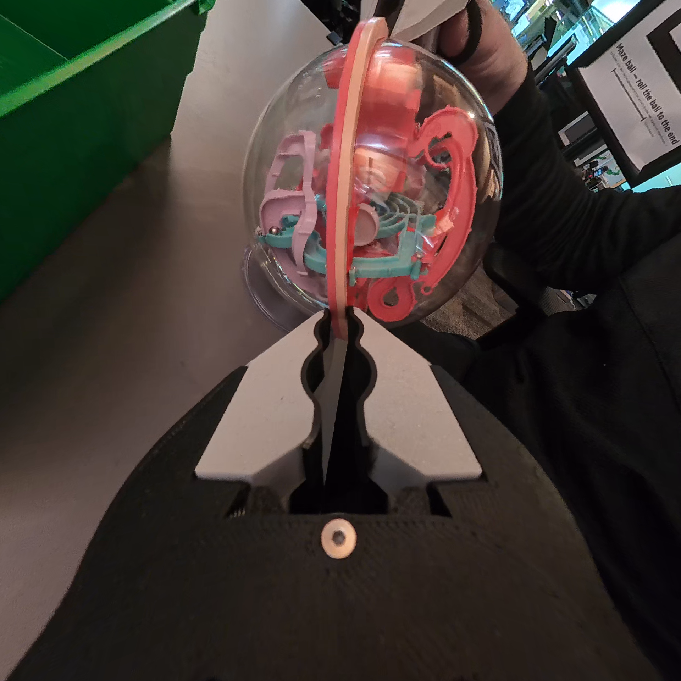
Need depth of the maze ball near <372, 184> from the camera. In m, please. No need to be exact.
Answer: Around 0.13 meters.
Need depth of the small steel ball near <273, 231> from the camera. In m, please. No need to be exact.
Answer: Around 0.14 meters.
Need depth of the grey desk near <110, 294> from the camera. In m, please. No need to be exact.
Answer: Around 0.17 meters.
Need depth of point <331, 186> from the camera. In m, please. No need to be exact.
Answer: Around 0.11 meters.
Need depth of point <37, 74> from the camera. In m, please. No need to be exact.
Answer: Around 0.19 meters.
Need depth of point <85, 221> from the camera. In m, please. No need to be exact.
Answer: Around 0.18 meters.
